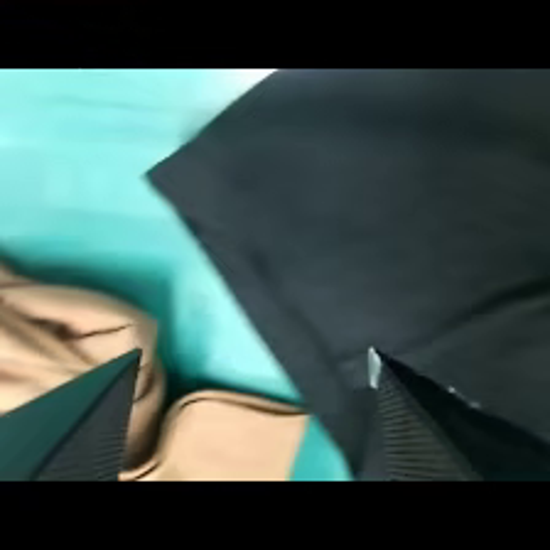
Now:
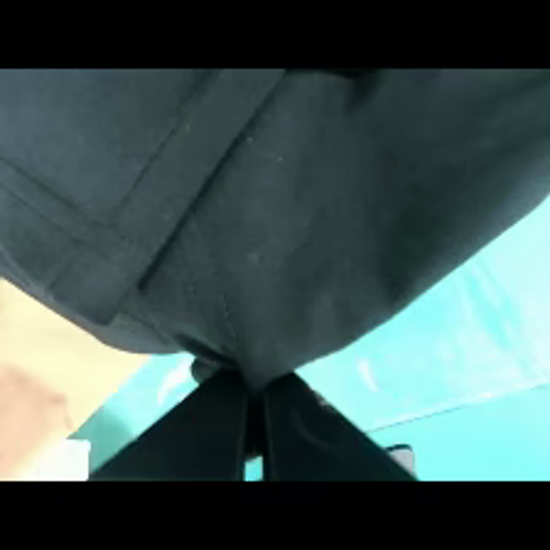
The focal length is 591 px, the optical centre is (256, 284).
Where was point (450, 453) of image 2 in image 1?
out of view
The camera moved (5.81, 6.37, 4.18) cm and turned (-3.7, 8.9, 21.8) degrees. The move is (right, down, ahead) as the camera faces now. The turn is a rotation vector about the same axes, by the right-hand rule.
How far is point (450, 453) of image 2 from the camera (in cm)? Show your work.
Match in image 1: out of view, so can't triangulate
Estimated depth ≈ 39.4 cm
